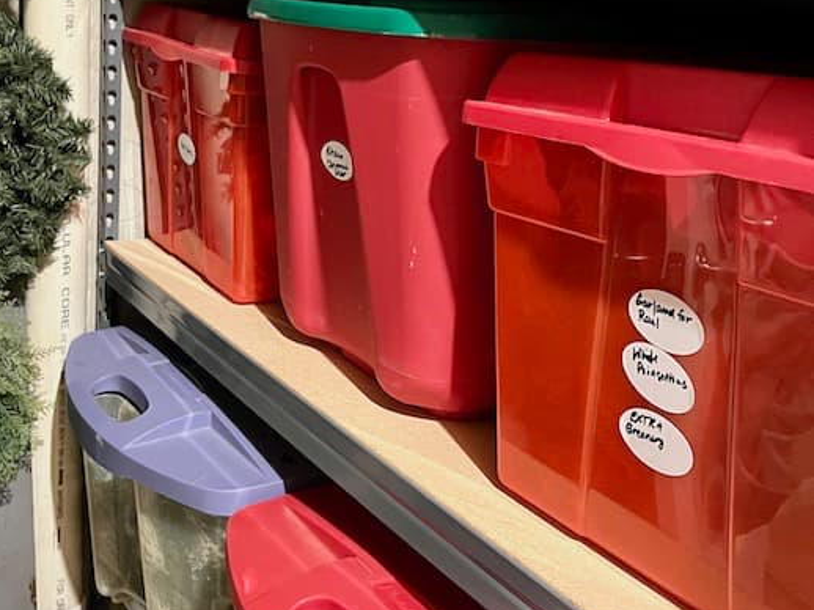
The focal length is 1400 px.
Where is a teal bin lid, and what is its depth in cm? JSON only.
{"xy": [418, 18], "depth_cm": 135.1}
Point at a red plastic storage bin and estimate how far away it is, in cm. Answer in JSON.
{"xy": [385, 187], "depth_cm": 143.1}
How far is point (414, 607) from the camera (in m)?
1.402
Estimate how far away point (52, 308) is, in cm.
202.1
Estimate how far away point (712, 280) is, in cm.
112.7
